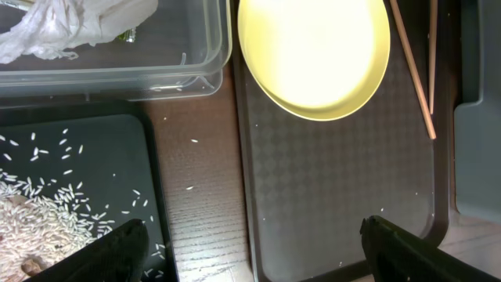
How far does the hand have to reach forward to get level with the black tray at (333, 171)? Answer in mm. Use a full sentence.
The remaining forward travel before the fingers are even with the black tray at (333, 171) is 190 mm.

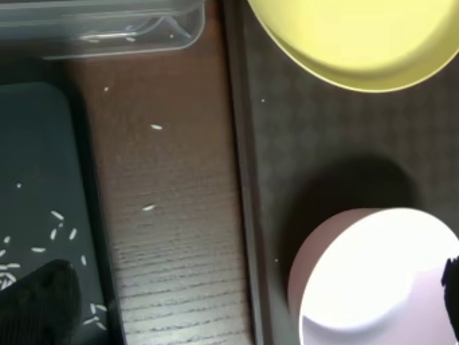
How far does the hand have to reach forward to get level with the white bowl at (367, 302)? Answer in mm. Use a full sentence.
The remaining forward travel before the fingers are even with the white bowl at (367, 302) is 145 mm.

